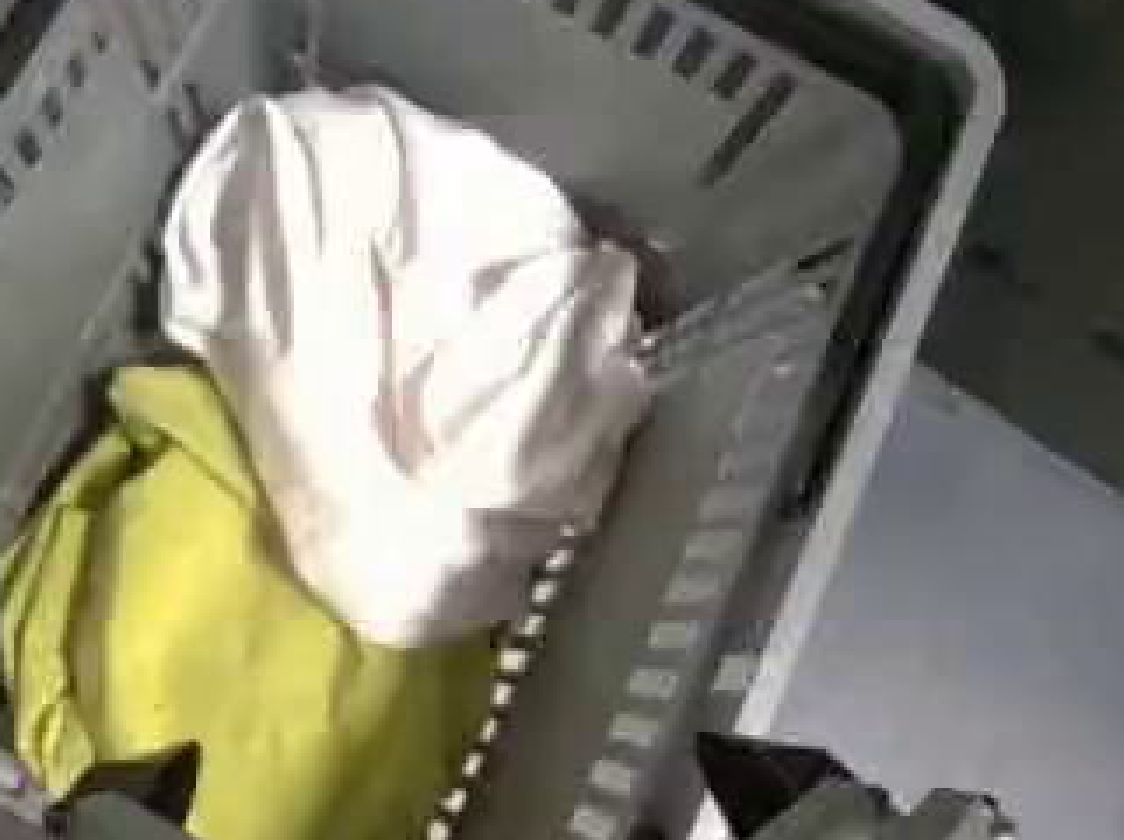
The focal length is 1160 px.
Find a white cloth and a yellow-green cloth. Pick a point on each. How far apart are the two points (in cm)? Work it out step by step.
White cloth: at (393, 288), depth ≈ 46.7 cm
Yellow-green cloth: at (169, 638), depth ≈ 47.0 cm
Difference in the image plane ≈ 16.8 cm
Depth difference = 47.0 − 46.7 = 0.3 cm
Total distance = √(difference in the image plane² + depth difference²) = √(16.8² + 0.3²) = 16.8 cm
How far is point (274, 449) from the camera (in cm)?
46.8
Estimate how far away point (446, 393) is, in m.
0.467
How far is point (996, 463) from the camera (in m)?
0.602
